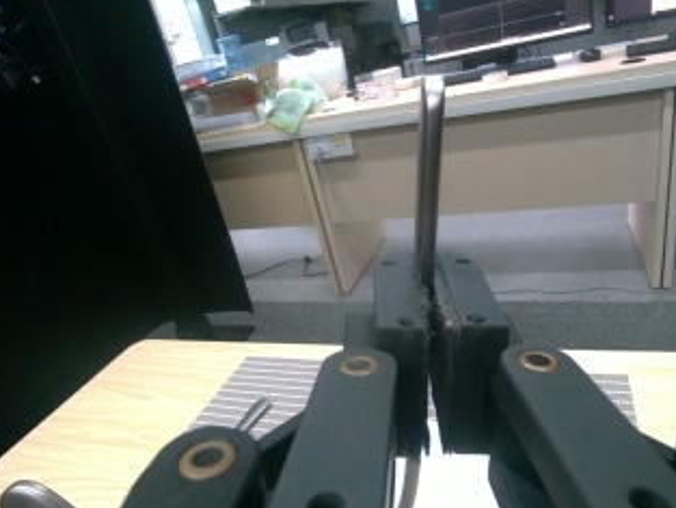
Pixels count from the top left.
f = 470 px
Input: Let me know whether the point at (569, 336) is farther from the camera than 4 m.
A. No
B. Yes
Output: A.
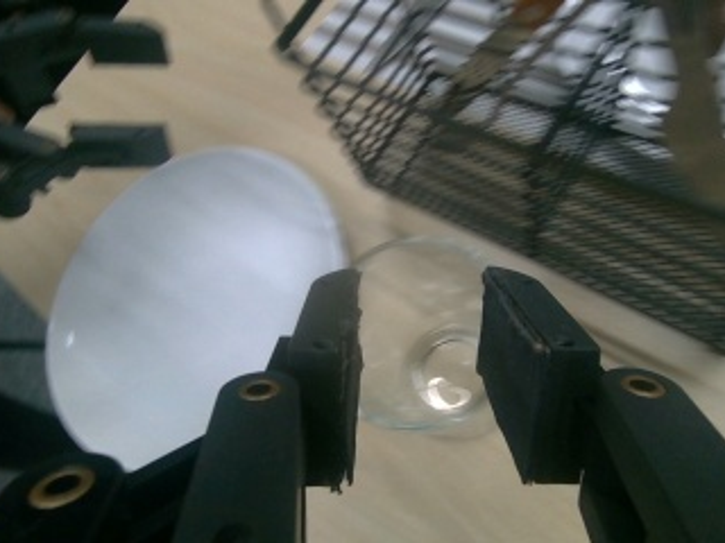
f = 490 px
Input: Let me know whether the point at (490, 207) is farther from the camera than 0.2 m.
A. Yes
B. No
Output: A.
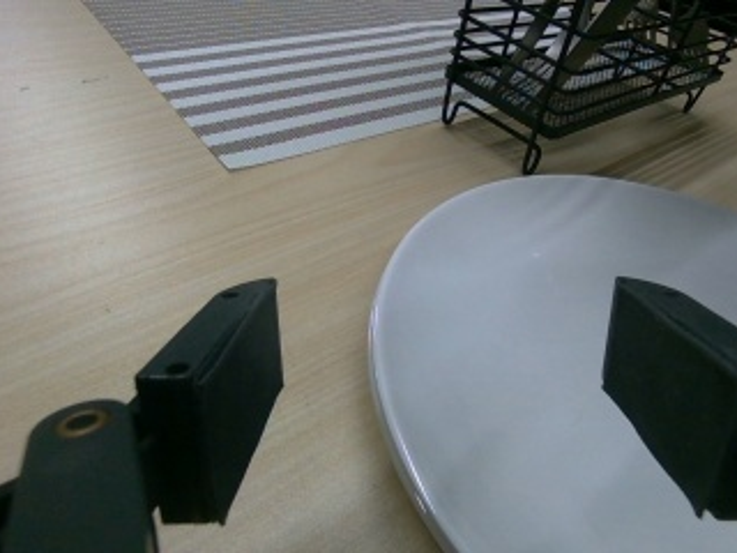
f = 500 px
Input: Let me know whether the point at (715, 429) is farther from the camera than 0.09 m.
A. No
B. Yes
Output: A.
